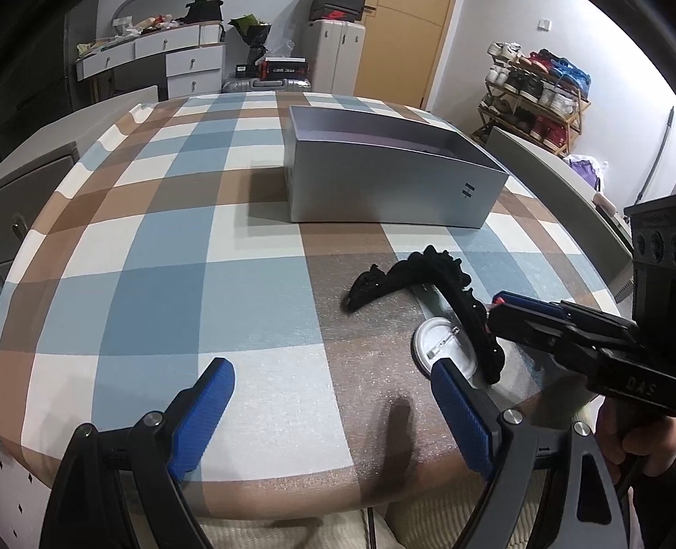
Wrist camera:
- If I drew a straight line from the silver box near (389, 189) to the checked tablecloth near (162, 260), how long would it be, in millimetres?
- 162 millimetres
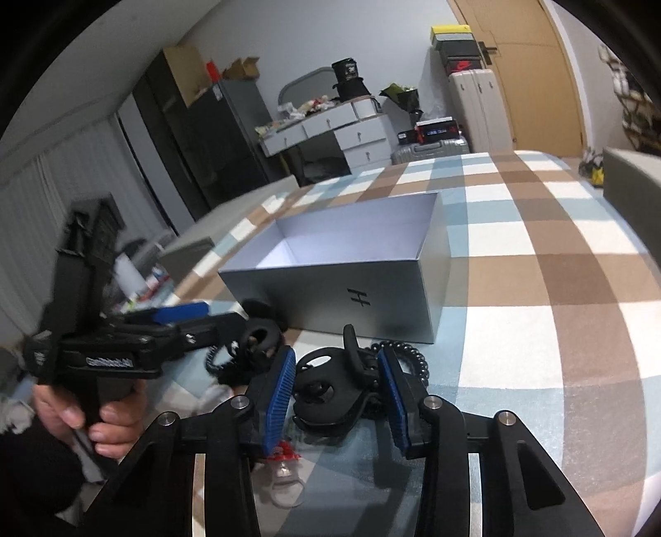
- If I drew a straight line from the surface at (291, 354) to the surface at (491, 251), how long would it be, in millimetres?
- 189 millimetres
